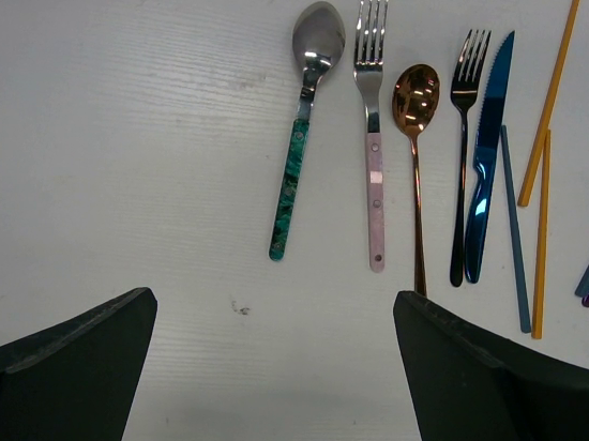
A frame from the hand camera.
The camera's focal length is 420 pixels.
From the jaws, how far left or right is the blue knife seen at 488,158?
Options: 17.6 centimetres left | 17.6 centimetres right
17.6 centimetres right
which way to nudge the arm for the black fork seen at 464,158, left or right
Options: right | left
right
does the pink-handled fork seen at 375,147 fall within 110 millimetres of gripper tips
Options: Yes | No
No
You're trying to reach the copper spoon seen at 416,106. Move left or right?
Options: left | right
right
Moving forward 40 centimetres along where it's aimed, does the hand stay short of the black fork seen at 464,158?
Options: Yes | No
No
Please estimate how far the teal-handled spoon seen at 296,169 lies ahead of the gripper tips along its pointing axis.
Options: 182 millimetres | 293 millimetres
182 millimetres
